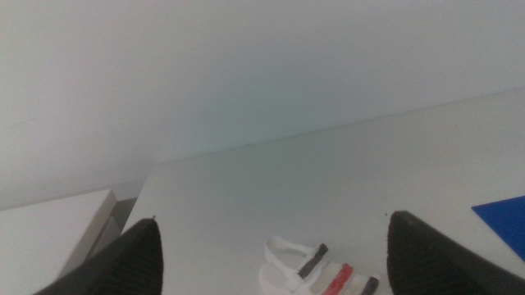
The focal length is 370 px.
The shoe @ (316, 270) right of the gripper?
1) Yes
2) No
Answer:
1
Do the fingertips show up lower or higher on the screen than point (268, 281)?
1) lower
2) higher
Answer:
2
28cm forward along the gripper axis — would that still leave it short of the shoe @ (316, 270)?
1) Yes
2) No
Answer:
2
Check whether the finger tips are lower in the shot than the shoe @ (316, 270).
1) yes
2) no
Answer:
2
